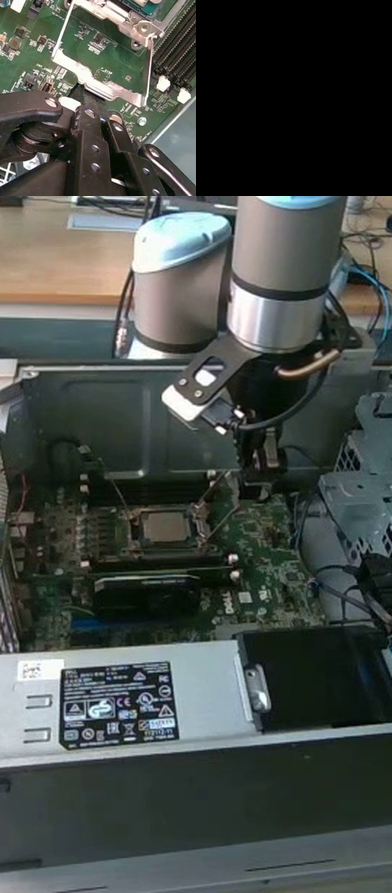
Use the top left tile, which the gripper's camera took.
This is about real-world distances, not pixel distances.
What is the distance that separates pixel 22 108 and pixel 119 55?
0.382 ft

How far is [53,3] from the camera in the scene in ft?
0.573

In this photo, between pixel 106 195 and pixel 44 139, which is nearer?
pixel 106 195

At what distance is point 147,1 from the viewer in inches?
6.89

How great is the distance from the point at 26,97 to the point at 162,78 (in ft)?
0.384

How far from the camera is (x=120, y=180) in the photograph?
0.097 m

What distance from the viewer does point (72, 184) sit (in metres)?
0.072

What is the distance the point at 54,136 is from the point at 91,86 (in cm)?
5.2

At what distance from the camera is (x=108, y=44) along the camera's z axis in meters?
0.193

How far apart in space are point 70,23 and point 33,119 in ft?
0.332

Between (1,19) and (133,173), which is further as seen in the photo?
(1,19)

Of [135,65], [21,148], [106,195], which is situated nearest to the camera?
[106,195]

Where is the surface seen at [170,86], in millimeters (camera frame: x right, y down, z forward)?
(53, -9, 199)

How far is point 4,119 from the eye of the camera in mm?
87

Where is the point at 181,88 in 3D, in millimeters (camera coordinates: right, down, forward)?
(62, -7, 201)

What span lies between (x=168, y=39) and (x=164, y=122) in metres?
0.074

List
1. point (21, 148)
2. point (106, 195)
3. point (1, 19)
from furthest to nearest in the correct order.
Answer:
point (1, 19) > point (21, 148) > point (106, 195)

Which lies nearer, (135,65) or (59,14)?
(59,14)

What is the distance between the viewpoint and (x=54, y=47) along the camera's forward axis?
0.607 feet

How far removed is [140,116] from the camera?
22.8cm

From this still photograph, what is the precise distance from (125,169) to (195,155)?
4.98 inches

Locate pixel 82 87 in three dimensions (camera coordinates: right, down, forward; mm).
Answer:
(-10, -6, 157)

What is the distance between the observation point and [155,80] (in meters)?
0.191
